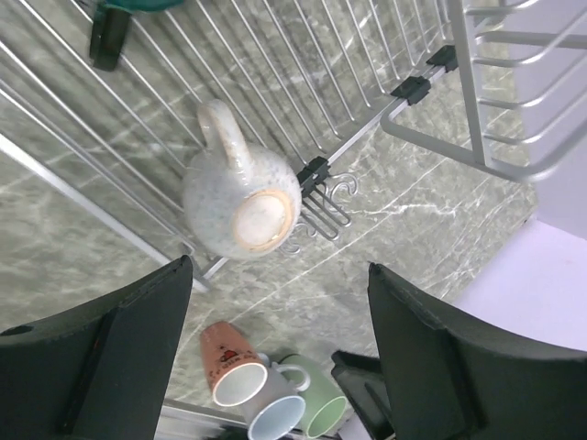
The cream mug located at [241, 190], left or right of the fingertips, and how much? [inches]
left: 1.3 in
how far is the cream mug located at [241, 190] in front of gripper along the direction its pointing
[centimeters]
about 10.1 cm
